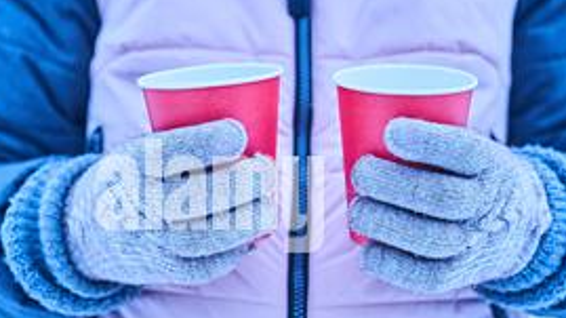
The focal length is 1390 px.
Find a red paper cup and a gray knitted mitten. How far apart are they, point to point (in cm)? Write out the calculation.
Red paper cup: at (394, 102), depth ≈ 81.6 cm
Gray knitted mitten: at (171, 207), depth ≈ 84.7 cm
Gap in the image plane ≈ 14.6 cm
Depth gap = 84.7 − 81.6 = 3.1 cm
Distance = √(gap in the image plane² + depth gap²) = √(14.6² + 3.1²) = 14.9 cm
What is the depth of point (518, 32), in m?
1.025
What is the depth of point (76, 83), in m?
1.054
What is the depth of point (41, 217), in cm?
93.1
